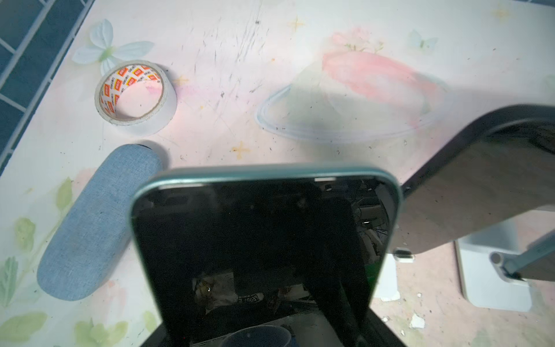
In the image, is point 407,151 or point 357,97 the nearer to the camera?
point 407,151

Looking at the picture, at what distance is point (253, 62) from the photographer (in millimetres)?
289

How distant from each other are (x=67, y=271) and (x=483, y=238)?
0.44 meters

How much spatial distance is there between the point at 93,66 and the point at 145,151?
185 mm

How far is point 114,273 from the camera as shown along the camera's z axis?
0.713ft

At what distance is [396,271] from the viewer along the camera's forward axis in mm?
217

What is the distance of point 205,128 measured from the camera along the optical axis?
0.858 ft

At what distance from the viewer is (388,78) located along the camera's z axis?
0.28 metres

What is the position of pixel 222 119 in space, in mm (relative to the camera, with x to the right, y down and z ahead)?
(-66, -89, 265)

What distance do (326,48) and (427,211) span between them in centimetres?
28.0

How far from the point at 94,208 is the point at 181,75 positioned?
19.9cm

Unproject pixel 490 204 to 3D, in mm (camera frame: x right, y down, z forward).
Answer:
(116, 7, 102)

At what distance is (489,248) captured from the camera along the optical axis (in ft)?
0.71

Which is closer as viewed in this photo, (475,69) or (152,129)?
(152,129)

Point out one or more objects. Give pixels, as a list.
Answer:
- phone (264,240)

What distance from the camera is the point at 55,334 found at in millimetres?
203

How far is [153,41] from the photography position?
300mm

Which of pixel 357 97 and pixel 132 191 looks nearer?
pixel 132 191
